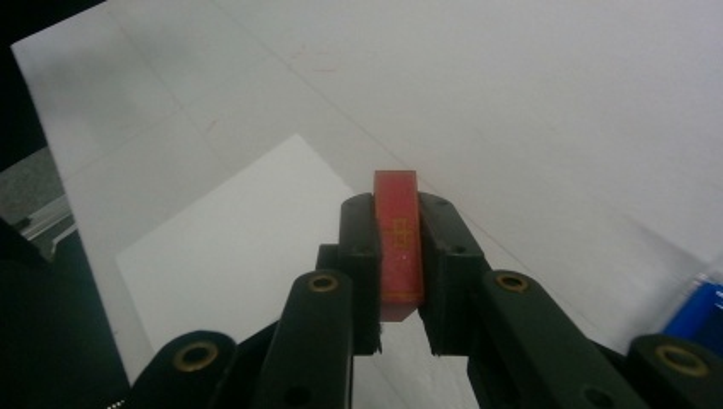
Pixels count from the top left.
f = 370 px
From the viewpoint of this photo, the slim red block at pixel (x=398, y=244) is 9.0 centimetres away.
The distance from the slim red block at pixel (x=398, y=244) to pixel (x=75, y=389) is 22.0 centimetres.
In this image, the depth of pixel (x=63, y=220) is roughly 106.5 centimetres.
Pixel (x=420, y=144) is at a depth of 24.9 centimetres.
Relative to the camera, pixel (x=502, y=152) sits at a depth of 23.4 centimetres.
The distance from the camera to pixel (x=58, y=29) is 40.9 centimetres.
The depth of pixel (x=94, y=203) is 26.8 centimetres.
